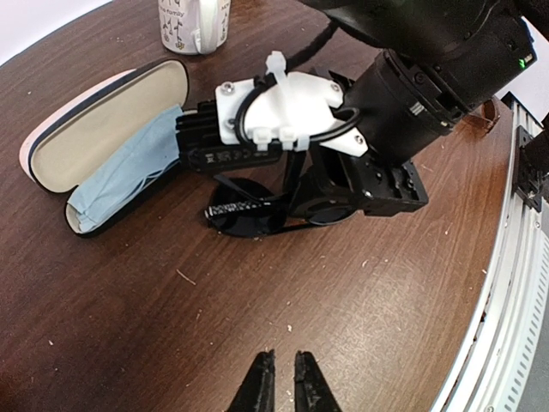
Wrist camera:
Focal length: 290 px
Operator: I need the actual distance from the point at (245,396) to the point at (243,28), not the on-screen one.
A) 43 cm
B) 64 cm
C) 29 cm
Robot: A
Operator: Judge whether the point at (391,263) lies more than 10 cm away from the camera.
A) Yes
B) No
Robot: A
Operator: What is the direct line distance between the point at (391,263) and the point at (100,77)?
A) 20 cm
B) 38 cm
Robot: B
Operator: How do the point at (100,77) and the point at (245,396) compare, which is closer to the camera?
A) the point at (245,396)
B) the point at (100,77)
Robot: A
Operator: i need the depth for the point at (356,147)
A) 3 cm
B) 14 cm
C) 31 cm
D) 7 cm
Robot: B
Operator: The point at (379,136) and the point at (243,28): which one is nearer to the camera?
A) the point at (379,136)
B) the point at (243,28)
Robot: A
